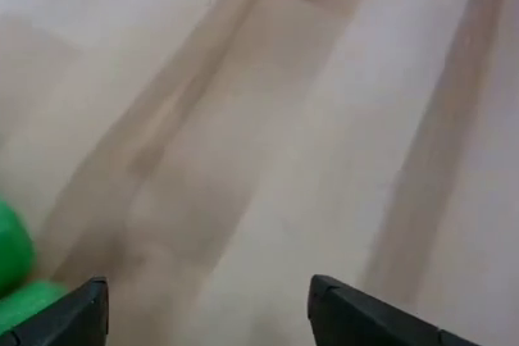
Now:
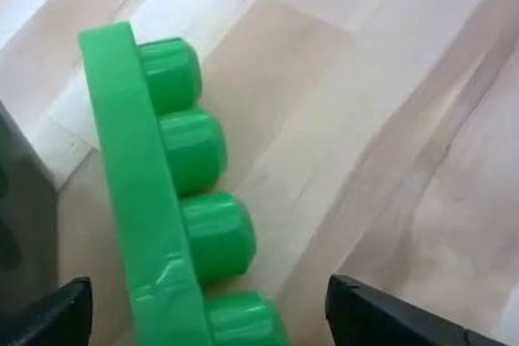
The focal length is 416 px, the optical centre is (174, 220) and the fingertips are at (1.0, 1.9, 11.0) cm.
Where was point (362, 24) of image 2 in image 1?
[92, 42]
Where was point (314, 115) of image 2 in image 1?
[42, 131]
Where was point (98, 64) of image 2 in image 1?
out of view
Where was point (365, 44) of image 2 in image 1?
[94, 62]
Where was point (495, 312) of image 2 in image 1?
[192, 299]
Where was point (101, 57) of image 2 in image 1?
out of view
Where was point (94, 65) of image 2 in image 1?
out of view
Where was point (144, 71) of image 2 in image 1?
out of view
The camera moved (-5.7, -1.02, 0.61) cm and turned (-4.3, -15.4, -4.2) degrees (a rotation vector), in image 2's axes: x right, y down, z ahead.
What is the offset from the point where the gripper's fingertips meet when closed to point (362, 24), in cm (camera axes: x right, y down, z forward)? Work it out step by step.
Same point in image 1: (92, 42)
Lens distortion: small
With the camera's turn undone = (92, 42) rotated by (4.3, 15.4, 4.2) degrees = (219, 5)
Shift in x = 219 − 362 = -143 px
Pixels from centre = 219 − 174 = 45 px
Depth = (focal length × move right − pixels from centre × move ahead) / shift = (416 × (-5.7) − 45 × 0.61) / (-143) = (-2371.2 − 27.45) / (-143) = -2398.65 / (-143) = 16.8 cm
Right of the camera = (x − centre x) × depth / focal length = (362 − 174) × 16.8 / 416 = 7.6 cm
Down from the camera = (y − centre y) × depth / focal length = (24 − 220) × 16.8 / 416 = -7.9 cm
Offset = (right, down, depth) − fingertips = (7.6, -7.9, 16.8) − (1.0, 1.9, 11.0) = (6.6, -9.8, 5.8) cm
Between the fingers? no
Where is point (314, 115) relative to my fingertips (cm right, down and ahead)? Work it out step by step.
Same point in image 1: (42, 131)
Lens distortion: small
With the camera's turn undone = (42, 131) rotated by (4.3, 15.4, 4.2) degrees = (164, 97)
Shift in x = 164 − 314 = -150 px
Pixels from centre = 164 − 174 = -10 px
Depth = (focal length × move right − pixels from centre × move ahead) / shift = (416 × (-5.7) − (-10) × 0.61) / (-150) = (-2371.2 − (-6.1)) / (-150) = -2365.1 / (-150) = 15.8 cm
Right of the camera = (x − centre x) × depth / focal length = (314 − 174) × 15.8 / 416 = 5.3 cm
Down from the camera = (y − centre y) × depth / focal length = (115 − 220) × 15.8 / 416 = -4.0 cm
Offset = (right, down, depth) − fingertips = (5.3, -4.0, 15.8) − (1.0, 1.9, 11.0) = (4.3, -5.9, 4.8) cm
Between the fingers? no
